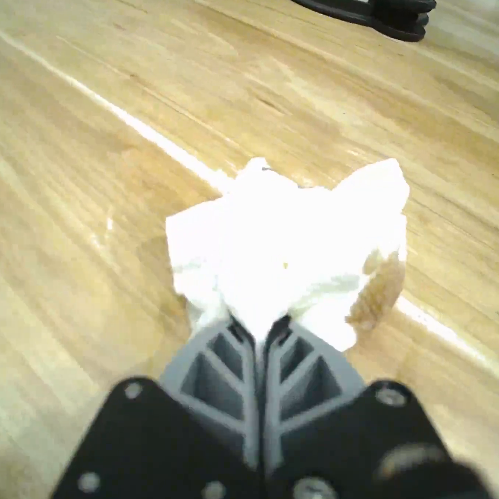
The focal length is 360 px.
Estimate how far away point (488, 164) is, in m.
0.21
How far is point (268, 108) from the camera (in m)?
0.21
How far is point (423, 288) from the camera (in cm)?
14.4
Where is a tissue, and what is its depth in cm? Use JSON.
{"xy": [269, 250], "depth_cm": 11.2}
